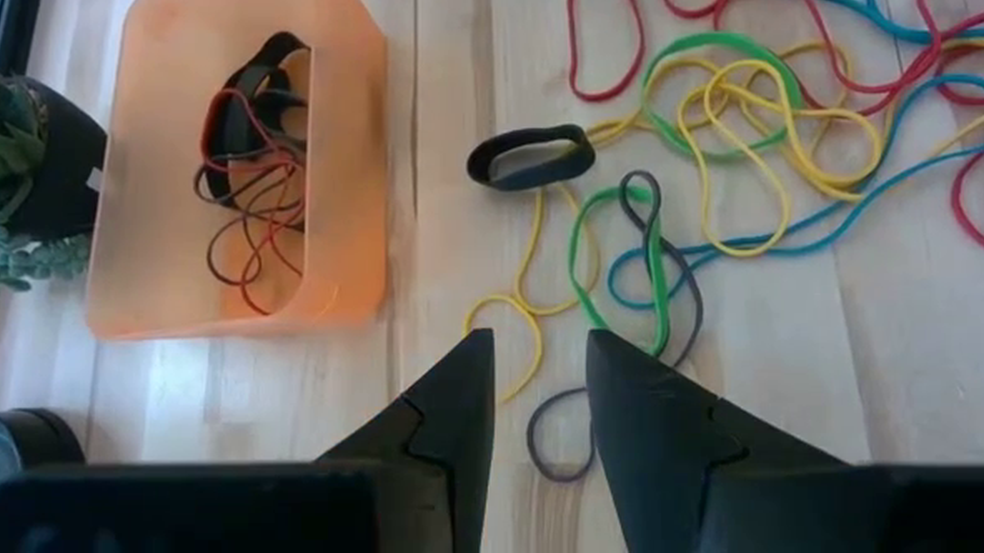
When the translucent orange bin seen at (205, 19) is dragged toward the photo's centre, which side of it trails, left or right? Left
Which way must the camera pan, left or right, for the translucent orange bin seen at (205, 19) to arrive at the middle of the frame? Left
